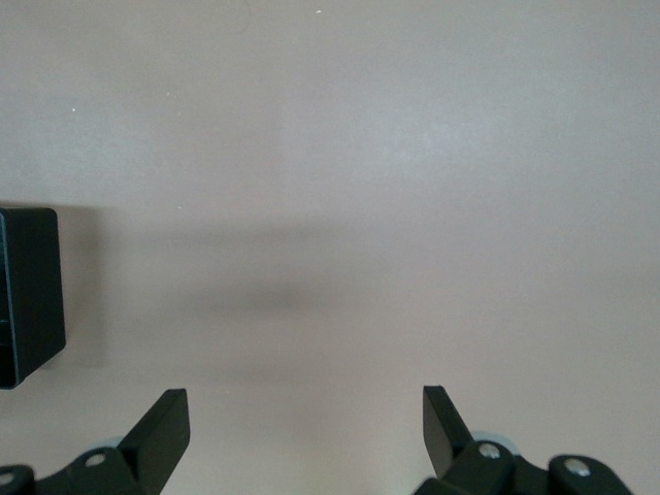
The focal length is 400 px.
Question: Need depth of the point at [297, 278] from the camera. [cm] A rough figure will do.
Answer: Approximately 58 cm.

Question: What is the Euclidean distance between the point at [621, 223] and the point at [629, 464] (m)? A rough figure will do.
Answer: Somewhere around 0.37 m.

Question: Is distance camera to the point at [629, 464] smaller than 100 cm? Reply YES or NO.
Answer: YES.

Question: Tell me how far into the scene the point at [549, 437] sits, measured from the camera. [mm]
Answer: 596 mm or so.

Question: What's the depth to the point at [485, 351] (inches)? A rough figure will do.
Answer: The camera is 23 in from the point at [485, 351].

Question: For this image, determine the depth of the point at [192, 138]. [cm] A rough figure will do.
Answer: Looks like 55 cm.

